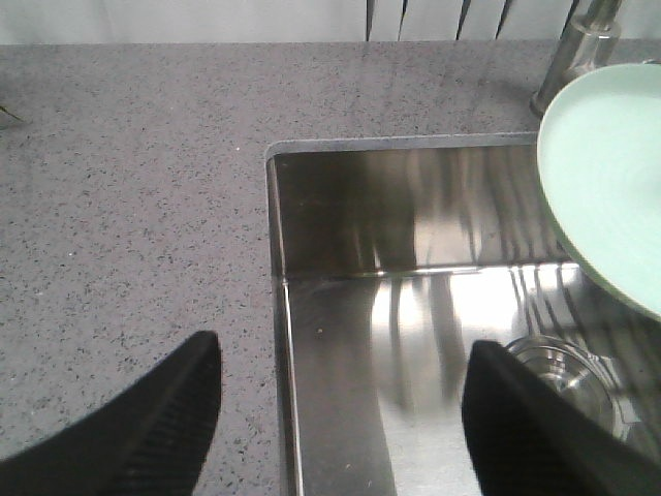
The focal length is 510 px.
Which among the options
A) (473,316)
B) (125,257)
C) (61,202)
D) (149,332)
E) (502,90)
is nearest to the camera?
(149,332)

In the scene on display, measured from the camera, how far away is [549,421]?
8.4 centimetres

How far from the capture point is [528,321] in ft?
1.892

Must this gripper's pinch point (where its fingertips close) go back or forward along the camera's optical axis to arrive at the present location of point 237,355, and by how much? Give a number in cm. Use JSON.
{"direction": "forward", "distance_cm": 19.7}

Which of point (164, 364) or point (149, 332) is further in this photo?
point (149, 332)

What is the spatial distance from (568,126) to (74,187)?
1.204 ft

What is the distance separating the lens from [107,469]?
6.4 centimetres

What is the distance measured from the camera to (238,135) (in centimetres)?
45.4

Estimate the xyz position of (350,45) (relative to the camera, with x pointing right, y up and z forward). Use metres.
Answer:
(0.038, 0.196, 0.565)

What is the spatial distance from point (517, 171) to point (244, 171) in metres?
0.259

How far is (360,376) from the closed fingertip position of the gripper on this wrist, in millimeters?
406

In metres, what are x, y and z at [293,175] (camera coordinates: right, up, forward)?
(-0.020, 0.044, 0.455)

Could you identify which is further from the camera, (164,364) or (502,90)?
(502,90)

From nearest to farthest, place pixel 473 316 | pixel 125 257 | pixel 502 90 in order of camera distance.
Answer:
1. pixel 125 257
2. pixel 502 90
3. pixel 473 316

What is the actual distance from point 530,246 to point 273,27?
384 millimetres

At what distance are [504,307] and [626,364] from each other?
0.130 metres

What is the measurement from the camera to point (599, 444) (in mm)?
78

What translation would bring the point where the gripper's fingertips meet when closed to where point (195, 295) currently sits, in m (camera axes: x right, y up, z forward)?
(-0.081, -0.018, 0.224)

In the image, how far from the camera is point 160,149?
43.6 centimetres

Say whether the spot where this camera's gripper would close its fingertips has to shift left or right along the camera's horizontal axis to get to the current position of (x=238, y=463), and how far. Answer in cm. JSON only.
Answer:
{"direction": "left", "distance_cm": 4.2}

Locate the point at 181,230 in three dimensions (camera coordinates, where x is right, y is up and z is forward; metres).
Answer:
(-0.100, -0.005, 0.380)

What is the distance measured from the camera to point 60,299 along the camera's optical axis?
0.337 m

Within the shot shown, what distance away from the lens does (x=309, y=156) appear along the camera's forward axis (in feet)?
1.498

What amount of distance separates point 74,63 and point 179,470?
0.514 meters

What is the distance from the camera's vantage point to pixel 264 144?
449mm

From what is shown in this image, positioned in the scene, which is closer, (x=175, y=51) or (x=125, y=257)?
(x=125, y=257)

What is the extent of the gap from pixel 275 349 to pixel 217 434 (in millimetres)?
60
